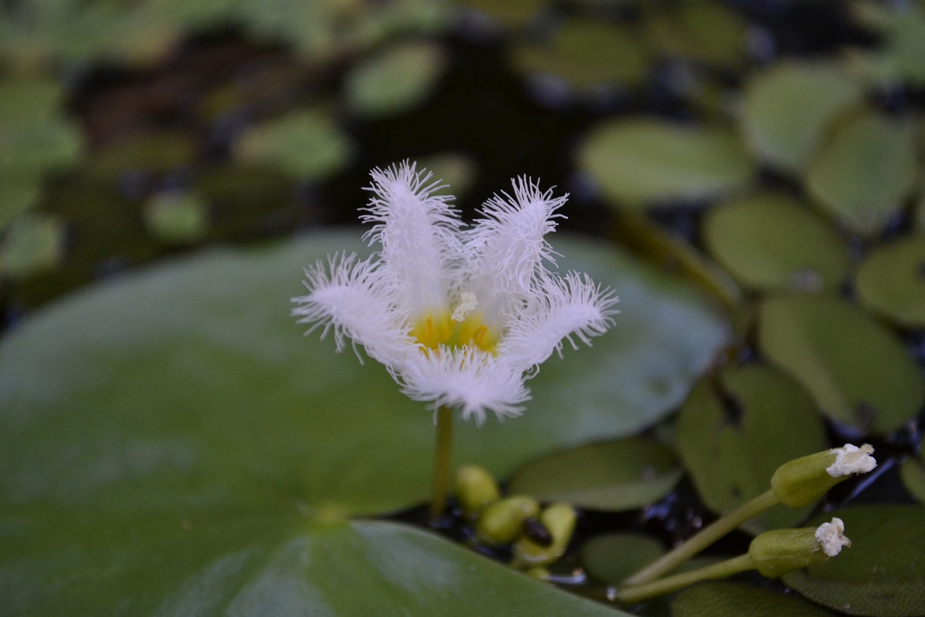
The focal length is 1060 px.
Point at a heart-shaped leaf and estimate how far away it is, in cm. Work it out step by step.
Location: (747, 438)
Edges: (743, 527), (759, 366)
Span in pixels = √((759 − 743)² + (527 − 366)²) = 162 px
Physical span ≈ 1.1 cm
Distance = focal length × physical span ÷ span in pixels = 1060 × 1.1 ÷ 162 = 7.2 cm
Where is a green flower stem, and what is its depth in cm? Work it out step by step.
Location: (703, 538)
Edges: (625, 584), (775, 494)
Span in pixels = √((775 − 625)² + (584 − 494)²) = 175 px
Physical span ≈ 1.1 cm
Distance = focal length × physical span ÷ span in pixels = 1060 × 1.1 ÷ 175 = 6.7 cm
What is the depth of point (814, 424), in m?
0.075
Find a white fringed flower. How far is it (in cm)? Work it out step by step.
Location: (456, 293)
Edges: (309, 267), (608, 323)
Span in pixels = √((608 − 309)² + (323 − 267)²) = 304 px
Physical span ≈ 1.9 cm
Distance = focal length × physical span ÷ span in pixels = 1060 × 1.9 ÷ 304 = 6.6 cm
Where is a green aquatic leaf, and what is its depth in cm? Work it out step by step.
Location: (663, 160)
Edges: (578, 157), (750, 166)
Span in pixels = √((750 − 578)² + (166 − 157)²) = 172 px
Physical span ≈ 1.7 cm
Distance = focal length × physical span ÷ span in pixels = 1060 × 1.7 ÷ 172 = 10.5 cm
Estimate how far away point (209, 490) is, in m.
0.077
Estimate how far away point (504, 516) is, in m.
0.073
